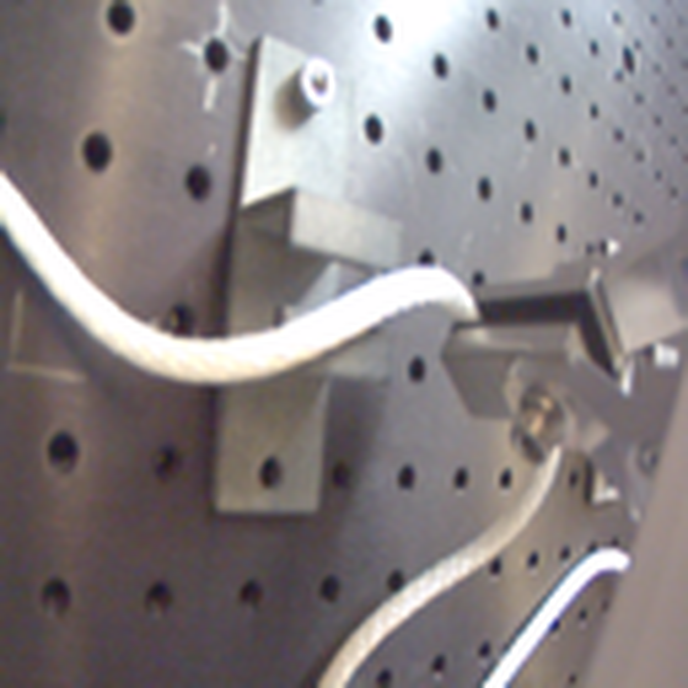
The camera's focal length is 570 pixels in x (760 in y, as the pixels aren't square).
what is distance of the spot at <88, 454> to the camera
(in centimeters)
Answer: 11 centimeters.
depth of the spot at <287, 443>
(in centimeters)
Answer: 14 centimeters.
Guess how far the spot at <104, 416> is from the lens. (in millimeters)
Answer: 115 millimeters.
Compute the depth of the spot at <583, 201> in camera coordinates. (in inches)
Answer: 9 inches.
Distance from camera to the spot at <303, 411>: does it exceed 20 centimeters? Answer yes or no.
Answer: No.
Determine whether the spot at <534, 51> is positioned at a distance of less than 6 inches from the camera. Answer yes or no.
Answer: No.
